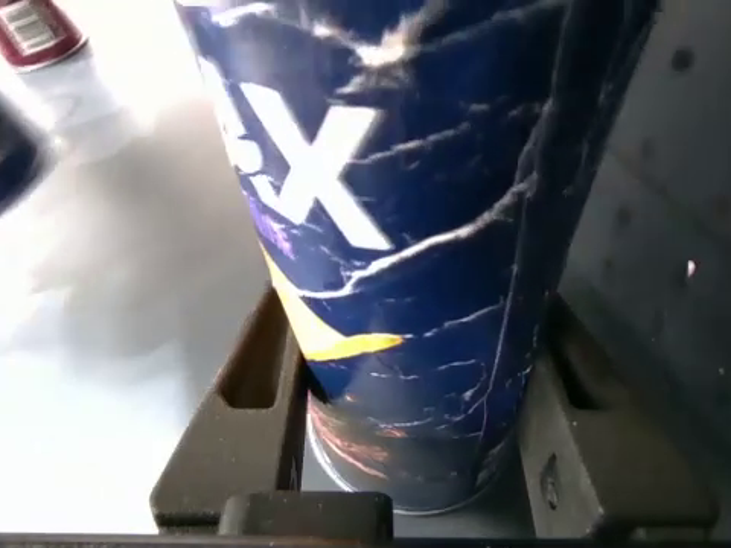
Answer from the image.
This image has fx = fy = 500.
The z-distance from the camera to the spot at pixel (434, 376) is 3.2 inches.
Between the spot at pixel (664, 490) and the spot at pixel (72, 256), the one that comes first in depth is the spot at pixel (664, 490).
The z-distance from the camera to the spot at pixel (162, 142) is 11.9 inches.
Looking at the spot at pixel (687, 306) and the spot at pixel (588, 399), the camera sits closer to the spot at pixel (588, 399).
Seen from the camera, the spot at pixel (663, 270) lies at a depth of 5.6 inches.
